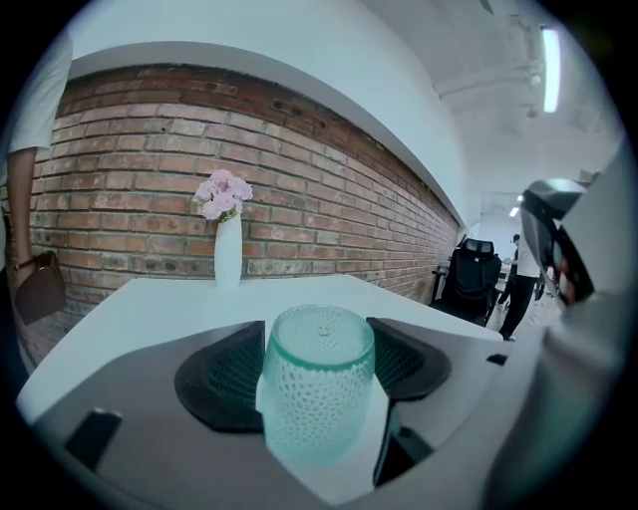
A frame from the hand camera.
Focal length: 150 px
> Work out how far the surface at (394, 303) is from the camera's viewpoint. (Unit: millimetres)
415 millimetres.
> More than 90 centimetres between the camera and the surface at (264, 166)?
Nope.
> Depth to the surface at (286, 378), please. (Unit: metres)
0.058 metres.
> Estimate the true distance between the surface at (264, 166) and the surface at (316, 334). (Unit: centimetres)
50.0 centimetres.
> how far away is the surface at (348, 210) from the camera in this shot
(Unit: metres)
0.633 metres.
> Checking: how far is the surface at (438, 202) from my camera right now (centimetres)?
127.2 centimetres.
